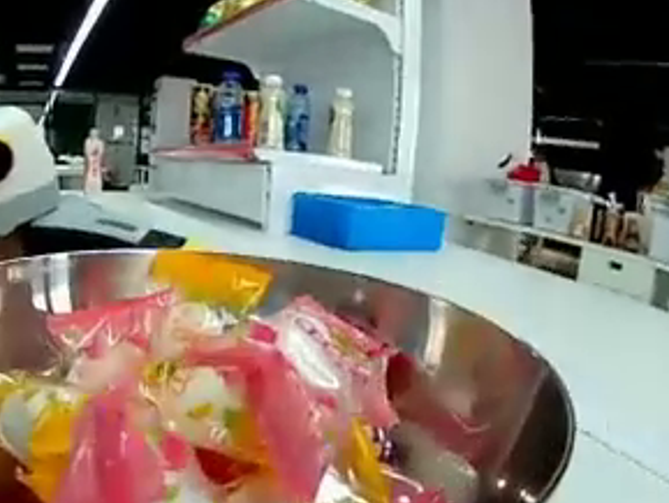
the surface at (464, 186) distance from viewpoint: 297.1 cm
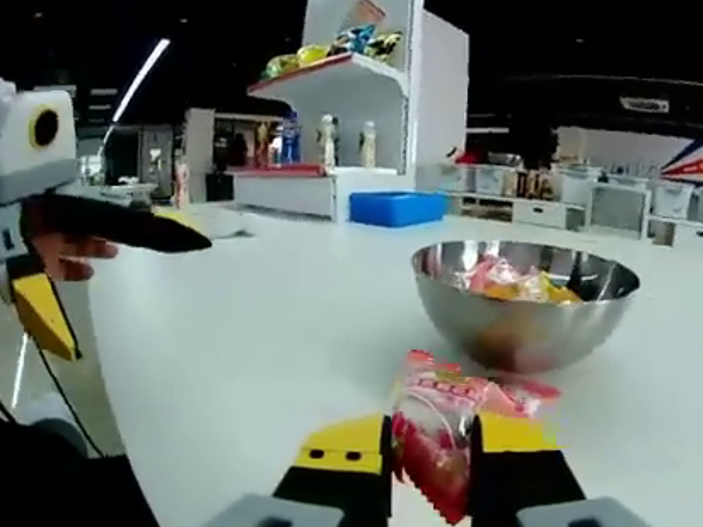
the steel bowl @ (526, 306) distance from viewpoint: 19.7 cm
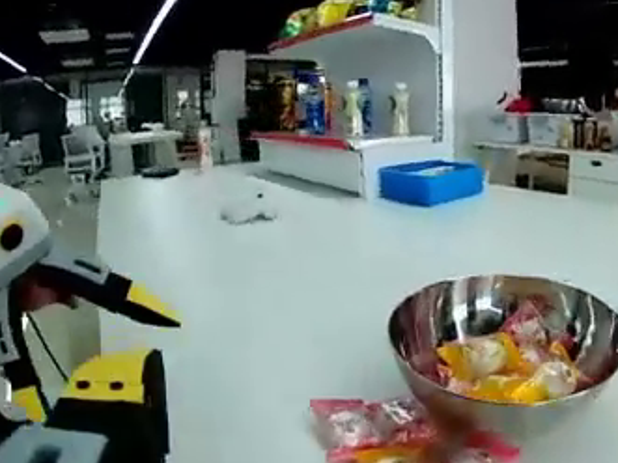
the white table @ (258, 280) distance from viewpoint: 62.4 cm
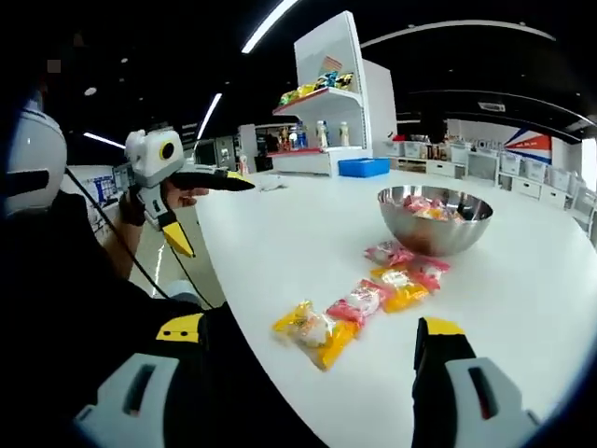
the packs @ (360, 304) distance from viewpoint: 18.5 cm
